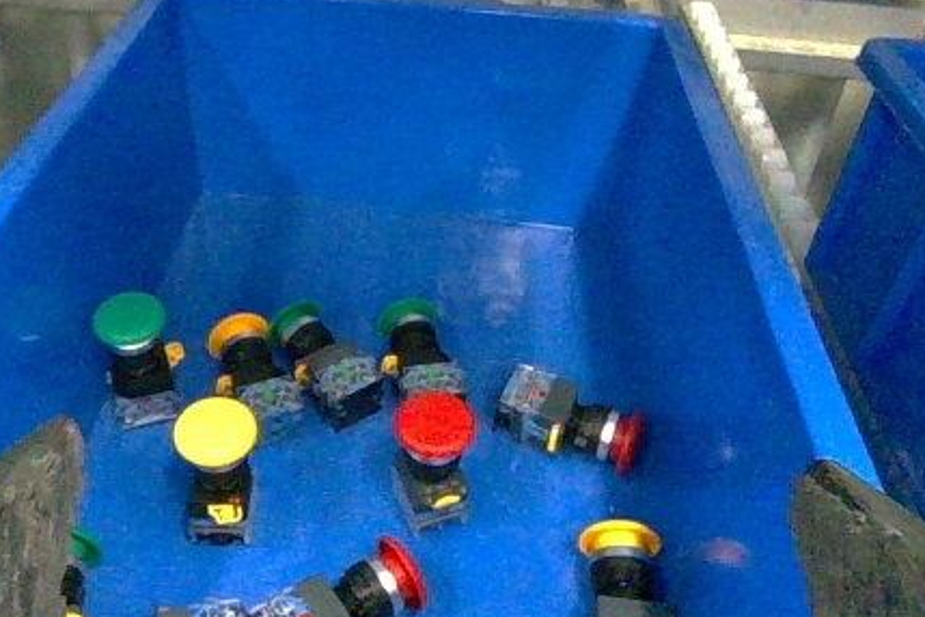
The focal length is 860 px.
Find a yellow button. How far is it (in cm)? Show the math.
Position in the image: (216, 432)
Edge pixels: (187, 461), (243, 404)
Size in pixels = sqrt((243 - 187)^2 + (461 - 404)^2) = 80 px
Actual size: about 3.9 cm
Distance = focal length * actual size / size in pixels = 860 * 3.9 / 80 = 41.9 cm
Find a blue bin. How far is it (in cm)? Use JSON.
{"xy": [264, 147], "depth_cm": 67.3}
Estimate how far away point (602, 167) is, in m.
0.638
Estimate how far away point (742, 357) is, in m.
0.367
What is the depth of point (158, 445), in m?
0.490
